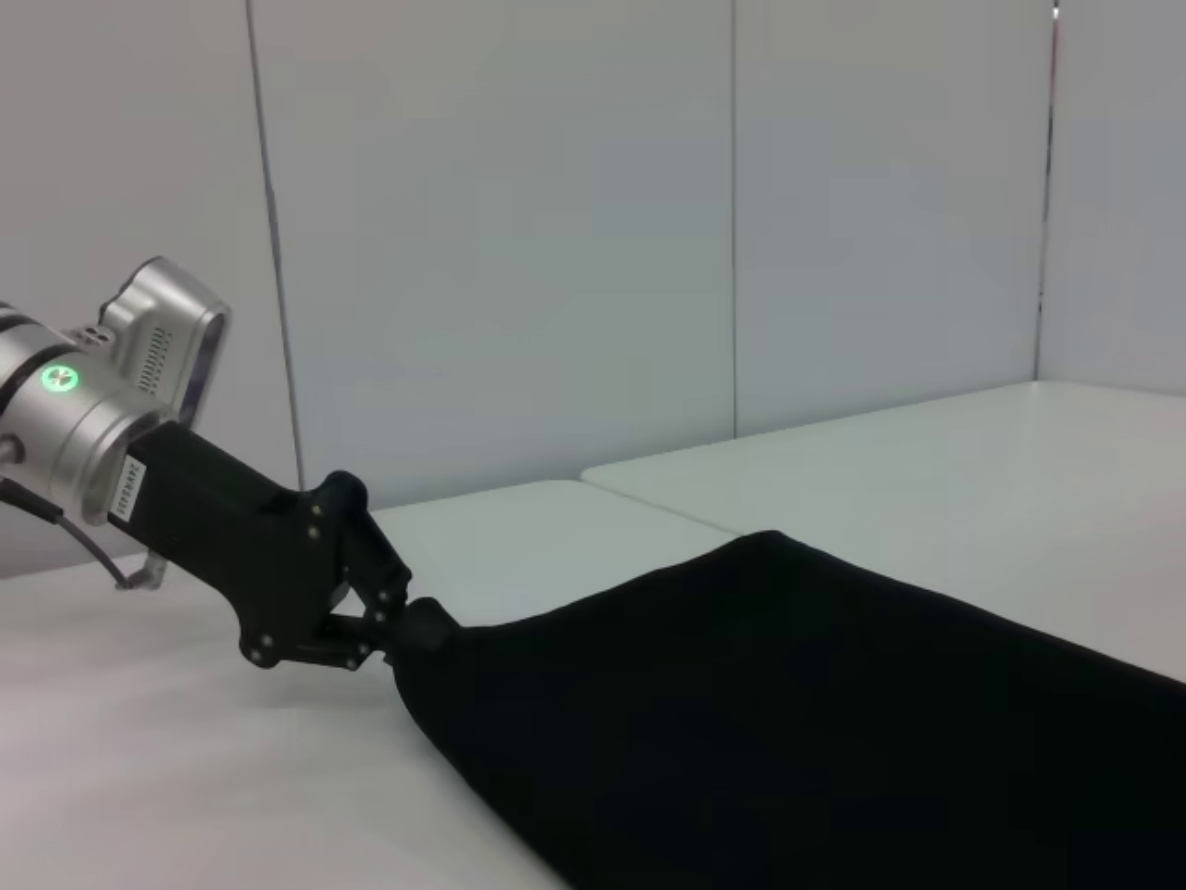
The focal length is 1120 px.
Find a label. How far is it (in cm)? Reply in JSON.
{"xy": [134, 473], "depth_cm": 46.9}
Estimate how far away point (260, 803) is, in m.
0.42
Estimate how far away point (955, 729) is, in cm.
44.6
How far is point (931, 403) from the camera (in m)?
1.11
